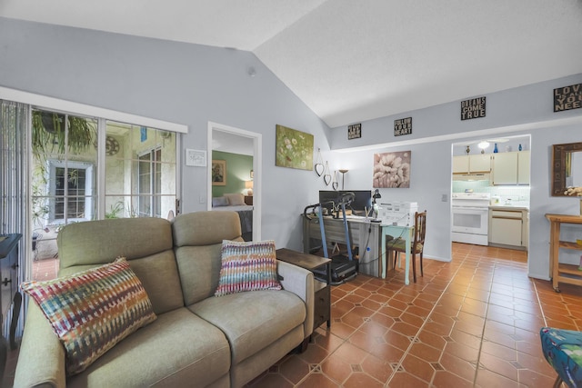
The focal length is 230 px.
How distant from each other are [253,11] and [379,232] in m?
3.05

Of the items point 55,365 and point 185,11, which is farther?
point 185,11

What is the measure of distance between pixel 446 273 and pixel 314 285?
2.66 meters

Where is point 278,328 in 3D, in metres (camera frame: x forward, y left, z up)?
(1.47, 0.08, -0.85)

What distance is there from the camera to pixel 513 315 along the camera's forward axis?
91.0 inches

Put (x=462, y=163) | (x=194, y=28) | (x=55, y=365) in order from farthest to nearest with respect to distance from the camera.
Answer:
(x=462, y=163)
(x=194, y=28)
(x=55, y=365)

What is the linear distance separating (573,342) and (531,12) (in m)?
2.73

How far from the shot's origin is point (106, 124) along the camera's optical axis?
2275 millimetres

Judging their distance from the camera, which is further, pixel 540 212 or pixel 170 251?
pixel 540 212

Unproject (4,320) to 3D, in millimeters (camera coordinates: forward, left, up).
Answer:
(1515, 1863, -821)

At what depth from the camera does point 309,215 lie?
417 cm

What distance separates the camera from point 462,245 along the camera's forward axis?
5148 millimetres

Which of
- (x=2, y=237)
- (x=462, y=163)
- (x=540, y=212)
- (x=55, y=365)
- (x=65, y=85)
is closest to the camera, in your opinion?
(x=55, y=365)

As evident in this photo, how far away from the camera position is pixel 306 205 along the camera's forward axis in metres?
4.33

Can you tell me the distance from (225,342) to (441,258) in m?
4.07

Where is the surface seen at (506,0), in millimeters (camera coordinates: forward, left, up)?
(2084, -1921, 1730)

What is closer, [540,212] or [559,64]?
[559,64]

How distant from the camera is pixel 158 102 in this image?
2.52 m

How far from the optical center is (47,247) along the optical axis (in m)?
2.03

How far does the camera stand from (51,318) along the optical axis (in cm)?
101

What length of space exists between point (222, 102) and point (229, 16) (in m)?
0.96

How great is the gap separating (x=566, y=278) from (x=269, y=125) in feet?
14.2

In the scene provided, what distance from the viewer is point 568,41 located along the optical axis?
7.81ft
